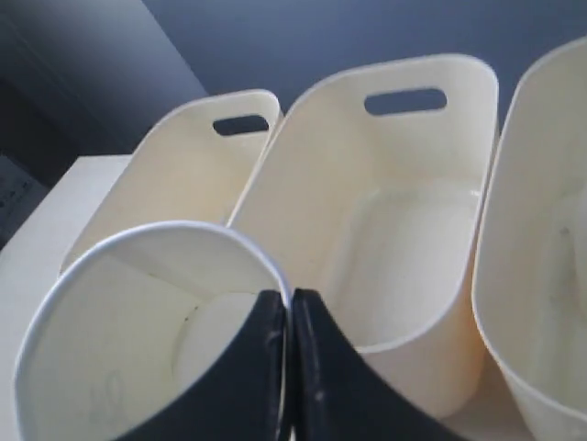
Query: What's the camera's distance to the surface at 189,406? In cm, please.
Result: It's about 6.7 centimetres away.
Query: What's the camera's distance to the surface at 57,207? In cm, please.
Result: It's about 83.3 centimetres away.
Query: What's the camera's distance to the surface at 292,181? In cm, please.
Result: It's about 40.9 centimetres away.
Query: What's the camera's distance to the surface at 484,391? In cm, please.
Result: It's about 33.3 centimetres away.
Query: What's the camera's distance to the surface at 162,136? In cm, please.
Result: It's about 51.8 centimetres away.
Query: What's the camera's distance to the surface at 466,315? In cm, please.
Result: It's about 24.8 centimetres away.
